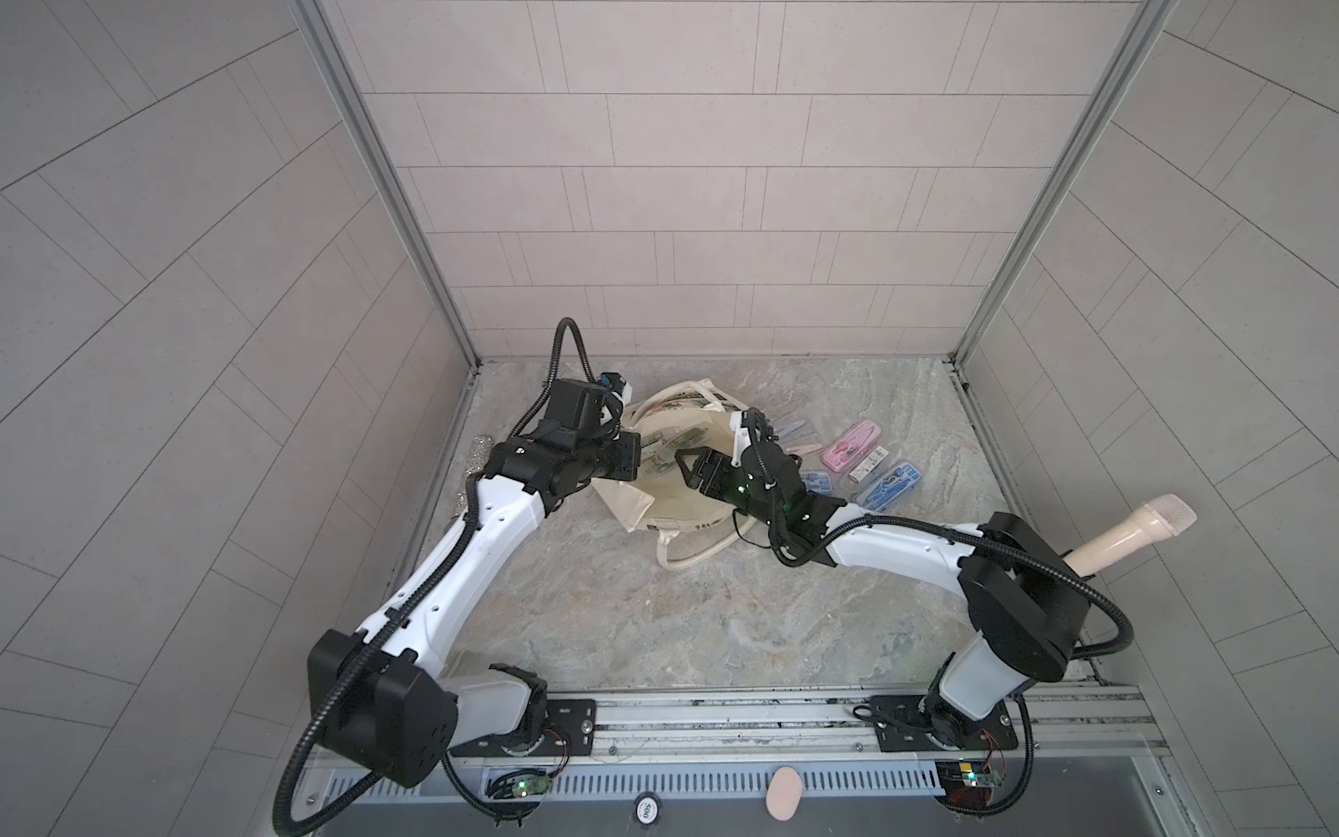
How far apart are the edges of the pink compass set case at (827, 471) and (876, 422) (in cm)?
16.0
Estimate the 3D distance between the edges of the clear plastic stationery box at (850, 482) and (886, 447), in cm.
11.0
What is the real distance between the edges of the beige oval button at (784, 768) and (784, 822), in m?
0.056
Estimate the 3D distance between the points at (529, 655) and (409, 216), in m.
0.798
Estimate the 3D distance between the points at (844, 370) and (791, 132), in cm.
53.6
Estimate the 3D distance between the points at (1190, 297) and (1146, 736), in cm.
61.7
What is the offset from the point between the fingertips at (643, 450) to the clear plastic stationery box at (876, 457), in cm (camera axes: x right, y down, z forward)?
43.6, 3.5, 22.2
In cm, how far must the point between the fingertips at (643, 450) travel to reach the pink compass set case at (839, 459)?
43.5
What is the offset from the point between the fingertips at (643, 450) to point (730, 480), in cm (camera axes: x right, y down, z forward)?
13.0, 3.8, -6.0
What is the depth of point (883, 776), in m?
0.703
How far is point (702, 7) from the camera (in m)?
0.731
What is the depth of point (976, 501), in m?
0.972
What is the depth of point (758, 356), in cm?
122.8
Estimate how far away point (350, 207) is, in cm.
84.1
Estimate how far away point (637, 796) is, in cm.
68.3
